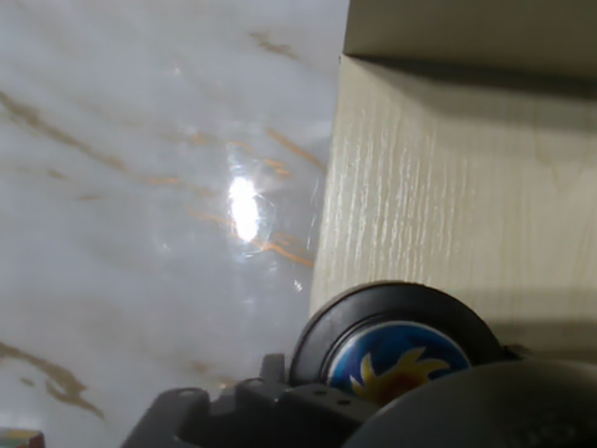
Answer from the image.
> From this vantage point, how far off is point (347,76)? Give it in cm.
22.0
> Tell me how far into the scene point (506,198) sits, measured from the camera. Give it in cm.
21.6
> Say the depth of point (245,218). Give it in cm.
35.0
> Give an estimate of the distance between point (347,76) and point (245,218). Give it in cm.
15.0
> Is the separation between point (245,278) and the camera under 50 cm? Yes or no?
Yes.
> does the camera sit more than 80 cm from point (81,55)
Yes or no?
No.
